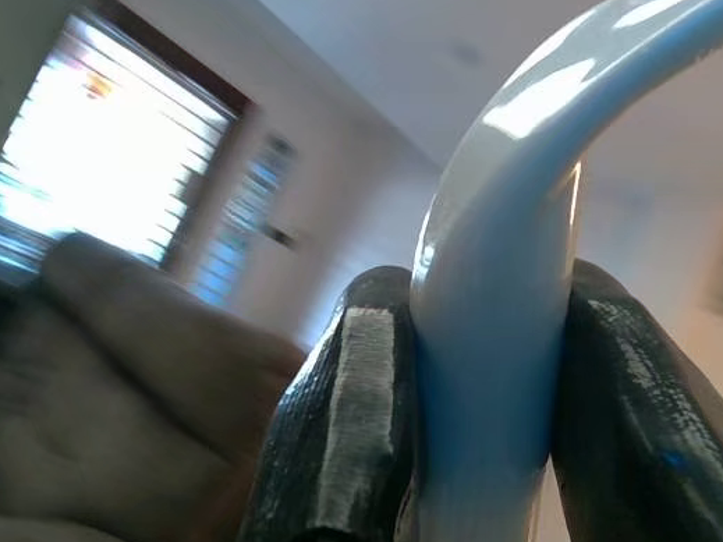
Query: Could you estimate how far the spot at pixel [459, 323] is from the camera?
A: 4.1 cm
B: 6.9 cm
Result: B
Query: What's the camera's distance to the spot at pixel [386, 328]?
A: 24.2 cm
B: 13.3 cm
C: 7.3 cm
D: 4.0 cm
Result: C
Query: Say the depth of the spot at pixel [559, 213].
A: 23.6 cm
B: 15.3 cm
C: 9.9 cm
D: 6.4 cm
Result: D
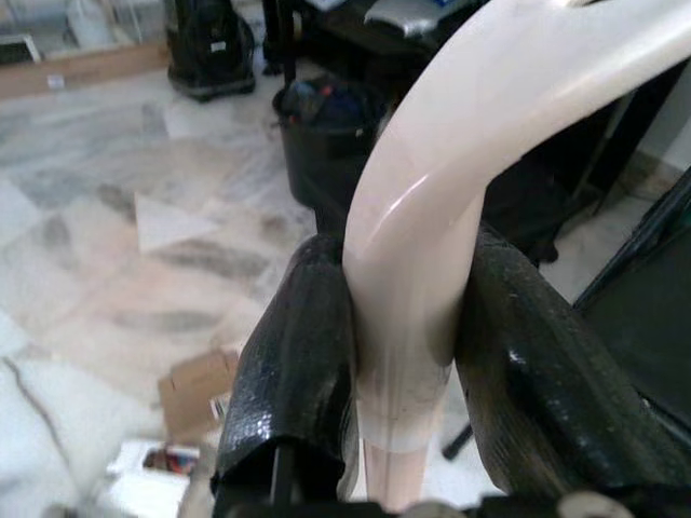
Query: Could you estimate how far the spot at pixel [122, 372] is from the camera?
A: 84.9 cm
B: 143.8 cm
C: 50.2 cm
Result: A
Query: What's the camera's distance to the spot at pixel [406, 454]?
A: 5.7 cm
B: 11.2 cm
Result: B
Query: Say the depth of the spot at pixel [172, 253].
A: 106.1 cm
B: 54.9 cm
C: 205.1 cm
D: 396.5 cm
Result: A
